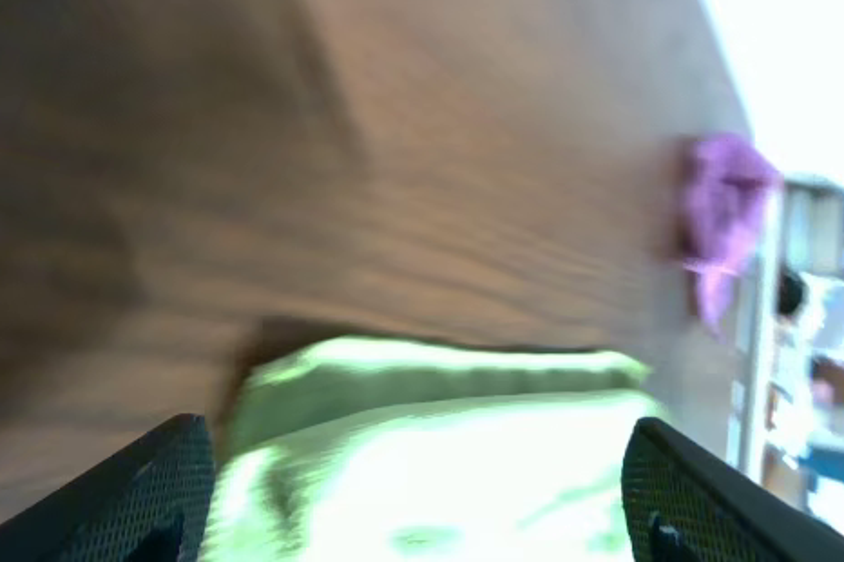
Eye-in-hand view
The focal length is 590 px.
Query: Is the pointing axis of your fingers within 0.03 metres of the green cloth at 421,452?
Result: No
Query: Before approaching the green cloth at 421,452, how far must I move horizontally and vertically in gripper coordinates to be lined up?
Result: Right by 0.004 metres / down by 0.075 metres
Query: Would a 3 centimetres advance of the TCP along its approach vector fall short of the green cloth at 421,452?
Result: Yes
